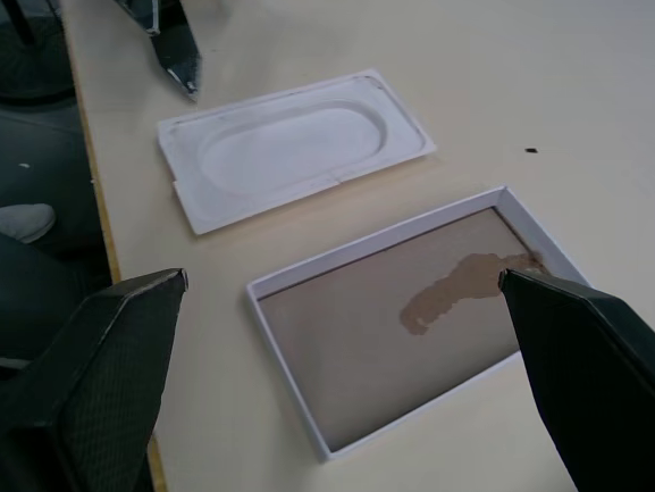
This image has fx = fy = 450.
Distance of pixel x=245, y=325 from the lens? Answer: 25.3 cm.
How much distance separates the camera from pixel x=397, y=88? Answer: 38.5 cm.
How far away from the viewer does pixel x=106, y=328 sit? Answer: 6.3 cm.
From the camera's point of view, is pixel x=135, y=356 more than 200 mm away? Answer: No.
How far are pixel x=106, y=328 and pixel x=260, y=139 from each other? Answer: 28.9 cm.
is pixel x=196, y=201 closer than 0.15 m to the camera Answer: No.
